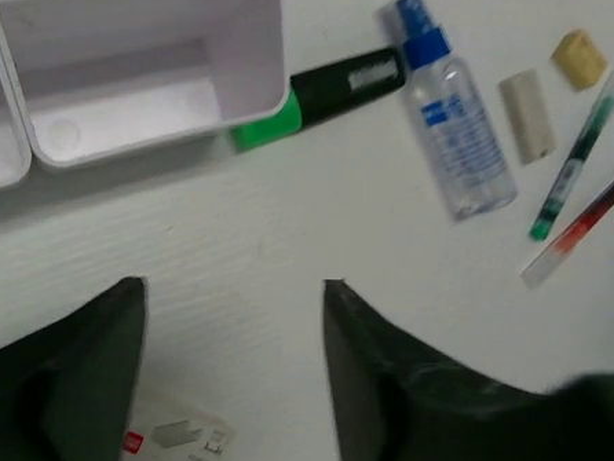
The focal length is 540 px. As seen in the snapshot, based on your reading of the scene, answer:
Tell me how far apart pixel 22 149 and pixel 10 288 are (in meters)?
0.09

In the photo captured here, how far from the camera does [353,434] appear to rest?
4.18 inches

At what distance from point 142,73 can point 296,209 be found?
4.09 inches

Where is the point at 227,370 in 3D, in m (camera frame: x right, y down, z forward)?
(-0.041, 0.072, 0.275)

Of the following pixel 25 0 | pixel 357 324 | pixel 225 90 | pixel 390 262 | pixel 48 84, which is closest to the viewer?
pixel 357 324

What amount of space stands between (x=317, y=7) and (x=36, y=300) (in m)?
0.20

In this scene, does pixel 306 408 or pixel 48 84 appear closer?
pixel 48 84

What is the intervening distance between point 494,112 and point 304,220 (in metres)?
0.15

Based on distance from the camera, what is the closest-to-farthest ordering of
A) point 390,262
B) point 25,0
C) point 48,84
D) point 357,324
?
point 357,324
point 25,0
point 48,84
point 390,262

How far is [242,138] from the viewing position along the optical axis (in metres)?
0.26

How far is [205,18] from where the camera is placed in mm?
220

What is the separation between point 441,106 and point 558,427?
281 mm

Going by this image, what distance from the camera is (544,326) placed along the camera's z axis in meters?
0.38

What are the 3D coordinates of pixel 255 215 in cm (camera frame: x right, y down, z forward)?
(-2.7, -0.8, 27.8)

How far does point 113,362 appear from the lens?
115mm

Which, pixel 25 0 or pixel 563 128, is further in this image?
pixel 563 128

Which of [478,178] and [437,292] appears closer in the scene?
[478,178]

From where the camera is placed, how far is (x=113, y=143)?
24.2cm

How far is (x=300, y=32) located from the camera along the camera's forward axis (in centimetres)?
28.5

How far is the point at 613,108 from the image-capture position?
1.285 feet

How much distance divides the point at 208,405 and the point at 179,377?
22mm

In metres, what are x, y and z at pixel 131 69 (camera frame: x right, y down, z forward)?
(-0.082, -0.075, 0.244)

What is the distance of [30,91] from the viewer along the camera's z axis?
22.4cm
